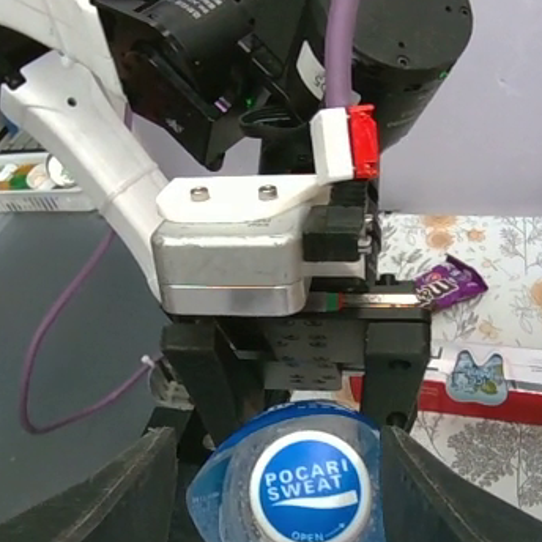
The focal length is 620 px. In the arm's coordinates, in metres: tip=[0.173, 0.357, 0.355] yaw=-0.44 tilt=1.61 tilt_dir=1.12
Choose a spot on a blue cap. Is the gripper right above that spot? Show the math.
Blue cap: at (311, 489)
Spot straight below the gripper: (278, 446)
Gap right in the image ≈ 0.007 m
Gap up in the image ≈ -0.010 m
Image right, in the arm's axes = (cos(yaw), sin(yaw)) = (cos(-0.44), sin(-0.44)) = (0.905, -0.426)
Image up, in the arm's axes = (-sin(yaw), cos(yaw)) = (0.426, 0.905)
Move = gap right × image right + gap up × image up = 0.007 × (0.905, -0.426) + (-0.010) × (0.426, 0.905) = (0.002, -0.012) m
Goal = tip + move = (0.173, 0.357) + (0.002, -0.012) = (0.175, 0.345) m
Distance to move = √(0.002² + (-0.012)²) = 0.012 m
Lined up (within 0.02 m)? 0.012 < 0.02, so yes
